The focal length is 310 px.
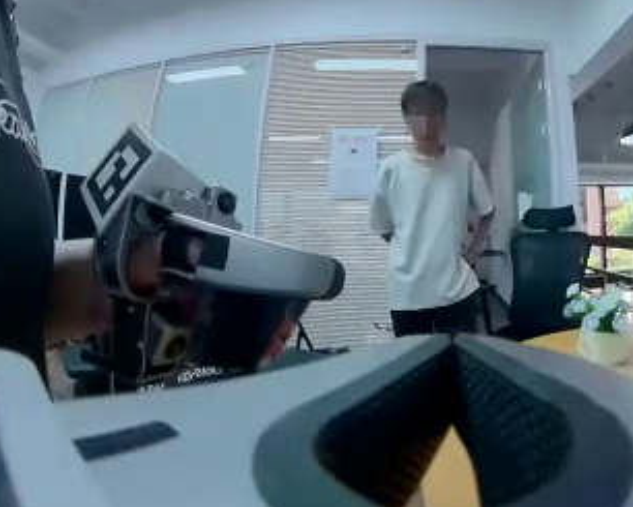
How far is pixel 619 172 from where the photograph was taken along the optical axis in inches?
92.55

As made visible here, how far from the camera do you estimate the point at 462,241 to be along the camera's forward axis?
100.8 cm

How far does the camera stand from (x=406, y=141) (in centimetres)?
145.7

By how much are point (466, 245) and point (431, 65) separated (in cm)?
117.8

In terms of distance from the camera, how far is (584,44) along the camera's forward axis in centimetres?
88.9

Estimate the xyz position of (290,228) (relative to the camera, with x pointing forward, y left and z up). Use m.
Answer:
(1.745, 0.138, 0.129)

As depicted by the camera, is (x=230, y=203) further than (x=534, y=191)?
No

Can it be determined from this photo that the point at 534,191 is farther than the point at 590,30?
Yes

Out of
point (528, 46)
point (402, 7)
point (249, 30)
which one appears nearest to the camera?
point (528, 46)

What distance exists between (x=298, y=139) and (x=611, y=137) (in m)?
3.243

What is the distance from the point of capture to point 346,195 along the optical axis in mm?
1604

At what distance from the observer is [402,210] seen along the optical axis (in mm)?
1014

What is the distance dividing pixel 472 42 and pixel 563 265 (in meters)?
1.278

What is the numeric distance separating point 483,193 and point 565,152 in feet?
2.322

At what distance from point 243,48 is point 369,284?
1.527m

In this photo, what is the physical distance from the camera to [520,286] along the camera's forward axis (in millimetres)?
1308

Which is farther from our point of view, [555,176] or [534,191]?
[534,191]

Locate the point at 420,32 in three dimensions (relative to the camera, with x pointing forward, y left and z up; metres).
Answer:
(1.343, -0.474, 1.180)

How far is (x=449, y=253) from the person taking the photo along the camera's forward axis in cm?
98.0

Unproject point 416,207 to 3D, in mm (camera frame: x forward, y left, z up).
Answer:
(990, -321, 145)

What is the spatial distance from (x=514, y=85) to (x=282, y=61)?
1.508 m

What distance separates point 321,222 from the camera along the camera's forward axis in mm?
1676

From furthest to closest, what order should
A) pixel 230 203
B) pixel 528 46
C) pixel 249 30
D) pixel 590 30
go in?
pixel 249 30
pixel 528 46
pixel 590 30
pixel 230 203
